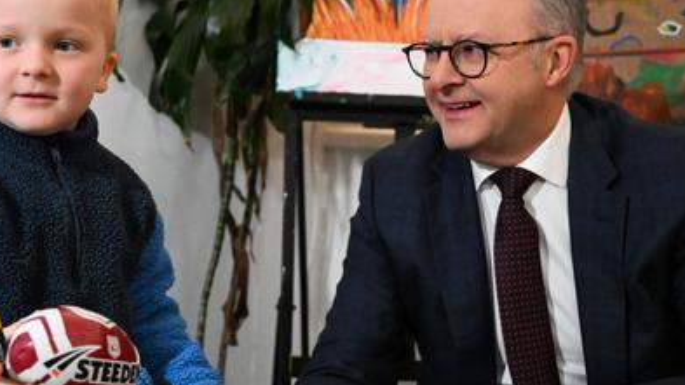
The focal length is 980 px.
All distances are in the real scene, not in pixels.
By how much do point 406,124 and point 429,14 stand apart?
0.82 m

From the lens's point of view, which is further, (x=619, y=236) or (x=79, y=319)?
(x=619, y=236)

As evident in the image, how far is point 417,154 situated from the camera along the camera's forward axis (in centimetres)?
162

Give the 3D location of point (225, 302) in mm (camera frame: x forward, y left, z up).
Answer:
(2726, 328, -309)

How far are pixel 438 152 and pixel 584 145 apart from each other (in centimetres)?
24

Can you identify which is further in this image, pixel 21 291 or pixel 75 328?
pixel 21 291

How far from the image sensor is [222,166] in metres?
2.64

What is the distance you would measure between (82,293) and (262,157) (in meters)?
1.61

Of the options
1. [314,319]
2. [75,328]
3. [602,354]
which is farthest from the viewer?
[314,319]

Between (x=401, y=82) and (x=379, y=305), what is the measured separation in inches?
39.9

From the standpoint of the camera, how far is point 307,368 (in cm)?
144

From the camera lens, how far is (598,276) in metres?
1.44

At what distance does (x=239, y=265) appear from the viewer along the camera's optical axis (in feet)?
8.77

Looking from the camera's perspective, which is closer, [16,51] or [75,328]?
[75,328]

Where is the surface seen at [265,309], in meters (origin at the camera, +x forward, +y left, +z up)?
(3.05, 0.24, -0.37)

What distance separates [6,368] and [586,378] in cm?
95

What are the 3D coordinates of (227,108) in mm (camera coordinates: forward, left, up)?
(2662, 315, 229)

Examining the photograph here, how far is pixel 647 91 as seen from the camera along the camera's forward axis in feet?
8.40

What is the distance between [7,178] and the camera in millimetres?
1121

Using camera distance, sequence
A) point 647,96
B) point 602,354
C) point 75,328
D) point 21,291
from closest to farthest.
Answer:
point 75,328
point 21,291
point 602,354
point 647,96

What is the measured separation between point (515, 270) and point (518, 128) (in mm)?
237

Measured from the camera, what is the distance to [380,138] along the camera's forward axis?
9.82 ft

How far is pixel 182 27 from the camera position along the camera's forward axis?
2441mm
